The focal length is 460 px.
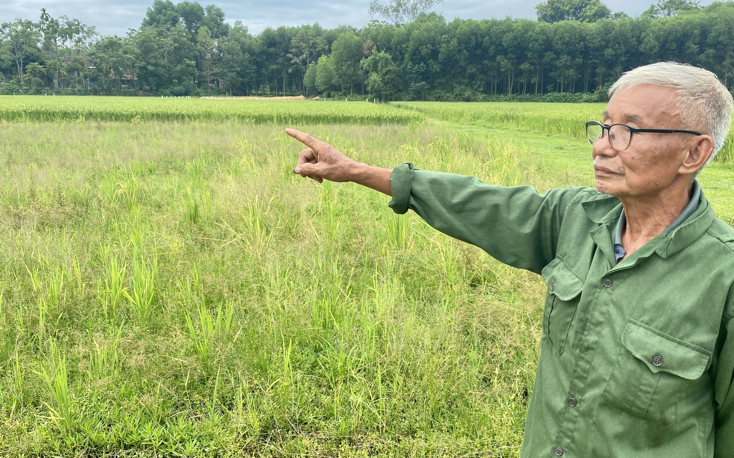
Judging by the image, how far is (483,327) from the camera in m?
3.06

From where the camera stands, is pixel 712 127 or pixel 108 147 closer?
pixel 712 127

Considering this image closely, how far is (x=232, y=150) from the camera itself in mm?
9261

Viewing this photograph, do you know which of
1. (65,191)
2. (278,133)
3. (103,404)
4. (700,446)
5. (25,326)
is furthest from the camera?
(278,133)

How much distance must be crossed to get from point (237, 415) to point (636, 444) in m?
1.85

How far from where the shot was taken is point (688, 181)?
3.68 ft

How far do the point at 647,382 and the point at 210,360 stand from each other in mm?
2305

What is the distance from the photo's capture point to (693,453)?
1036mm

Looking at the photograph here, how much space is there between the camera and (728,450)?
1.07 metres

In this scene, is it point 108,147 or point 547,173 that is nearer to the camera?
point 547,173

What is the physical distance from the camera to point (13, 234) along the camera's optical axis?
4.29m

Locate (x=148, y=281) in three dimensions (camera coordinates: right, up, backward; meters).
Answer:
(-1.54, -0.37, -3.26)

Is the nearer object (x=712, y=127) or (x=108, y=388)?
(x=712, y=127)

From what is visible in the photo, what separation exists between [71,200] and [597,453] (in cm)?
616

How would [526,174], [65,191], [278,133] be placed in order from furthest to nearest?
1. [278,133]
2. [526,174]
3. [65,191]

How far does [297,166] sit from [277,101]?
136 feet

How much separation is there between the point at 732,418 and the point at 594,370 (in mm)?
309

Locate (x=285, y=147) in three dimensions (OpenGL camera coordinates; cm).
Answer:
(-164, 164, -932)

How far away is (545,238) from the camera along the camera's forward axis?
4.71 feet

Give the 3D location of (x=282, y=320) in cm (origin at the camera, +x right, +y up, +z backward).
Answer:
(-54, -59, -294)

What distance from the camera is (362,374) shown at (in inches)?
101

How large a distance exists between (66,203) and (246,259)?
293 centimetres

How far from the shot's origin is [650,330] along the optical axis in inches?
40.0
